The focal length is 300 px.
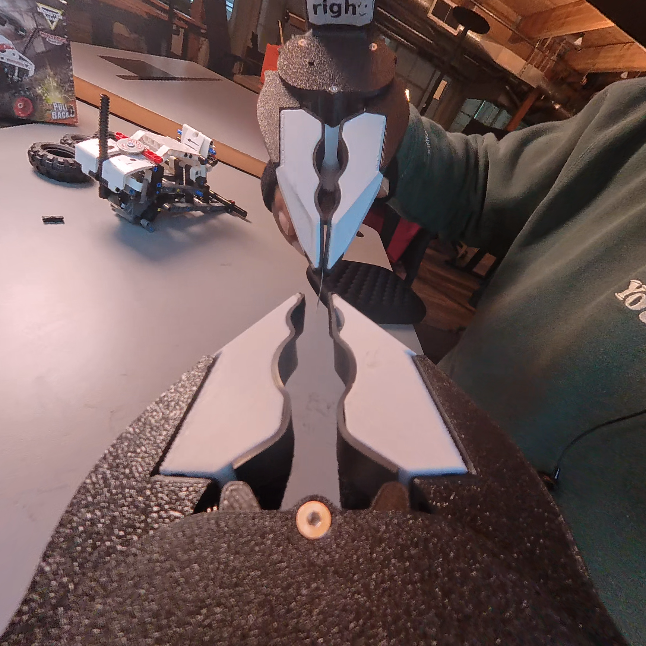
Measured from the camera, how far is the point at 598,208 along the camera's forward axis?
0.279 meters

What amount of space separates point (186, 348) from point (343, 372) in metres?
0.181

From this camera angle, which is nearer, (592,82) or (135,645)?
(135,645)

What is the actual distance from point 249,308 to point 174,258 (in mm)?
101

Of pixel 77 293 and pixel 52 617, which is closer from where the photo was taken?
pixel 52 617

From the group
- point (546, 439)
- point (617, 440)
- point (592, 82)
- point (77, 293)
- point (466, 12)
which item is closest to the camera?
point (617, 440)

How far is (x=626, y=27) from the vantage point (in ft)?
10.208

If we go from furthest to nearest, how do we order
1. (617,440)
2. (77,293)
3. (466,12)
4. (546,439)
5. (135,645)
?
(466,12) > (77,293) > (546,439) > (617,440) > (135,645)

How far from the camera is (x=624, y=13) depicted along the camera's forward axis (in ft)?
9.962

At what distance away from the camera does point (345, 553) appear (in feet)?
0.155

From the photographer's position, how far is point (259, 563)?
46 millimetres

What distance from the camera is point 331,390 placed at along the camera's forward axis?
0.276 meters

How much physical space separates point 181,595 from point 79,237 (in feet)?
1.159

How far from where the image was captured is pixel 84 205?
335 mm

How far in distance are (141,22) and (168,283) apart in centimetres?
443.6

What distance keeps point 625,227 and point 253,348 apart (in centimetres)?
30.6

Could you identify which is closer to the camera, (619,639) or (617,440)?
(619,639)

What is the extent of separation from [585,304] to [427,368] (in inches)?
9.15

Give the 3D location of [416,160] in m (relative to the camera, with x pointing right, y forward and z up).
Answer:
(0.101, 0.330, 0.174)

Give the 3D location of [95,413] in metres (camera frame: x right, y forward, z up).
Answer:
(-0.140, 0.183, -0.056)

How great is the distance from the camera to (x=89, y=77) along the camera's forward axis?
568mm

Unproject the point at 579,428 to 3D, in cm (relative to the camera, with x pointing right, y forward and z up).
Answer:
(17.8, 20.7, -7.4)

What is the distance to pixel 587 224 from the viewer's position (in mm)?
278
